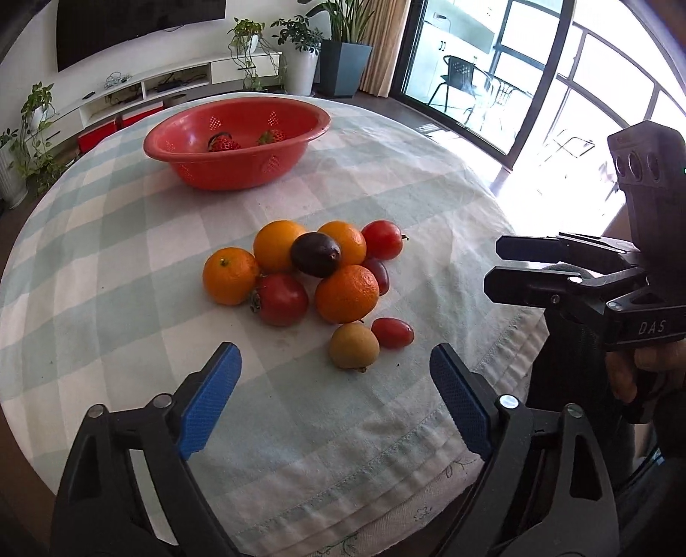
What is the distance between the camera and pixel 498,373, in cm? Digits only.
15.0

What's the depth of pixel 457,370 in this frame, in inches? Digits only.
3.3

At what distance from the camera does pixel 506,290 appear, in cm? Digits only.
11.4

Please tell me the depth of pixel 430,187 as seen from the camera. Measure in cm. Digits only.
29.0

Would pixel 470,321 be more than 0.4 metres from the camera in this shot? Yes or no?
no

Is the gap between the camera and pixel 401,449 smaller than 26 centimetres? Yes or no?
yes

